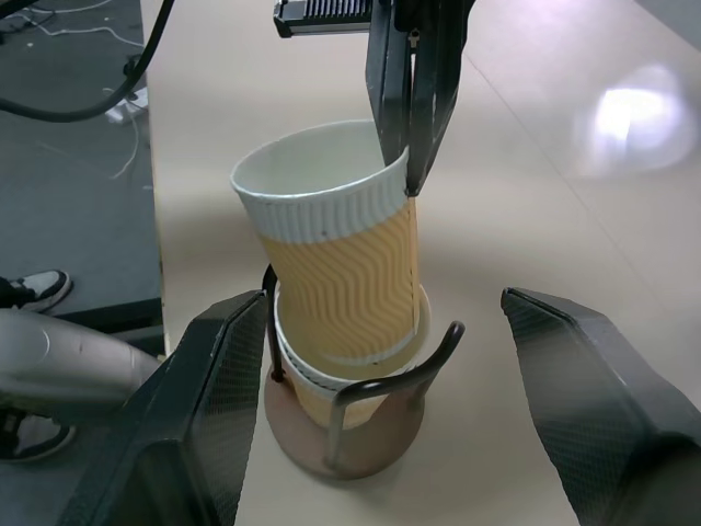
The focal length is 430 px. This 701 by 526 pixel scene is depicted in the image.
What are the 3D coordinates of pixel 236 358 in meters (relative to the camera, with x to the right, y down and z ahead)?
(-0.020, 0.017, 0.078)

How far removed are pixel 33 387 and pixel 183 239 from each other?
7.88 inches

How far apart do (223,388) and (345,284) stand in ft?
0.305

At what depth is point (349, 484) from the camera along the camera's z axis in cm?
26.2

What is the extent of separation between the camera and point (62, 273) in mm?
1152

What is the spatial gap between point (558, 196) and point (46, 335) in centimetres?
52.0

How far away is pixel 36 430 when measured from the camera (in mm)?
922

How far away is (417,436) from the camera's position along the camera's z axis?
282mm

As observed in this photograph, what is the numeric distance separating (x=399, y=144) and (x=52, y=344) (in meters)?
0.421

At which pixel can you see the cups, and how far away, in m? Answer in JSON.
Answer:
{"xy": [340, 263], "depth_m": 0.153}

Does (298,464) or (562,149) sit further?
(562,149)

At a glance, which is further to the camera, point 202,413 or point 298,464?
point 298,464

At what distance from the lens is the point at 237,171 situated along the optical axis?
6.60 inches

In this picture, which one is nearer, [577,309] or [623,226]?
[577,309]

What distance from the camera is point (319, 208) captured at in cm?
13.6

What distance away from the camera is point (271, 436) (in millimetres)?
272

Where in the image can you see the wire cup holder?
[374,447]

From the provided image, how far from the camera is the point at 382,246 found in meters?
0.153

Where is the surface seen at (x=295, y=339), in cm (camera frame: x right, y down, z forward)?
(-2.3, 3.4, 19.4)
